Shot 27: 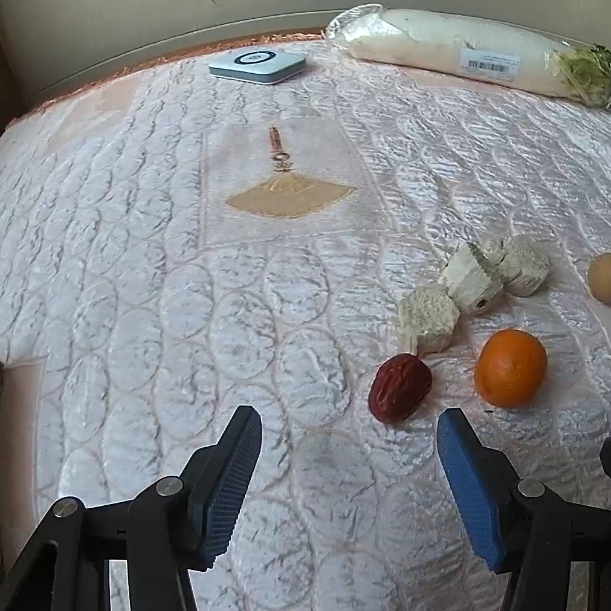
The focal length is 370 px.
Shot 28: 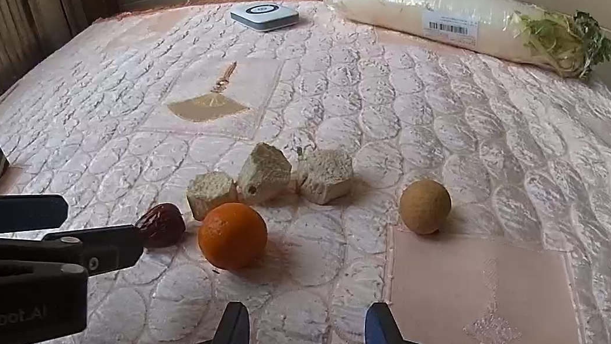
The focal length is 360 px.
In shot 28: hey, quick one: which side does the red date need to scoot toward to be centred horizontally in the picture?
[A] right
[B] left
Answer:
[A] right
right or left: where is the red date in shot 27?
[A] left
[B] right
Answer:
[B] right
